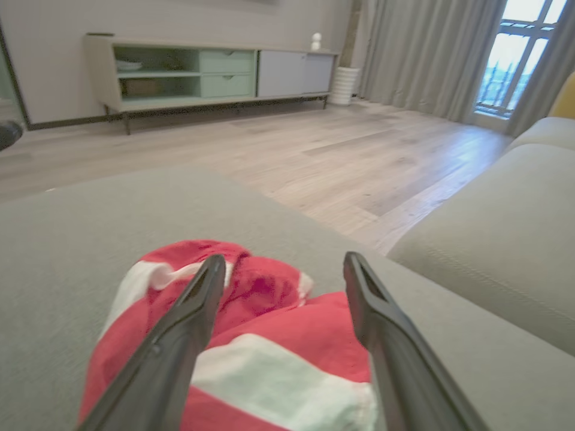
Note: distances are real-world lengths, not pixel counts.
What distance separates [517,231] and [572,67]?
3.10m

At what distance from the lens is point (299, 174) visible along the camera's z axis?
1539mm

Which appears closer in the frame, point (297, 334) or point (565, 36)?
point (297, 334)

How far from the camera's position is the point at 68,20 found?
1622 mm

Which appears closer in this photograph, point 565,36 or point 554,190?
point 554,190

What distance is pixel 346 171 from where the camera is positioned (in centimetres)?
164.9

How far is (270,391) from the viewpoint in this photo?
0.15 meters

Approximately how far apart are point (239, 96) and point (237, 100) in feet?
0.10

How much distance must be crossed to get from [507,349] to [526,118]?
11.157 feet

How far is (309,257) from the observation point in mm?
346

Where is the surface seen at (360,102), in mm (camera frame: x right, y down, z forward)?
(854, -1317, 3562)

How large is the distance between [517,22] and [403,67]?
1047 mm

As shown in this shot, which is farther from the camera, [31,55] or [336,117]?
[336,117]

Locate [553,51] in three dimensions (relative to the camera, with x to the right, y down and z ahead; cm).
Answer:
(226.5, -140.0, 255.8)

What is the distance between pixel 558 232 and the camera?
493mm

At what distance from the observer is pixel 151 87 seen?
1910 mm

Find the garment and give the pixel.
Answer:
[256, 359]

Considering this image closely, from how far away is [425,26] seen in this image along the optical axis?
10.336 ft
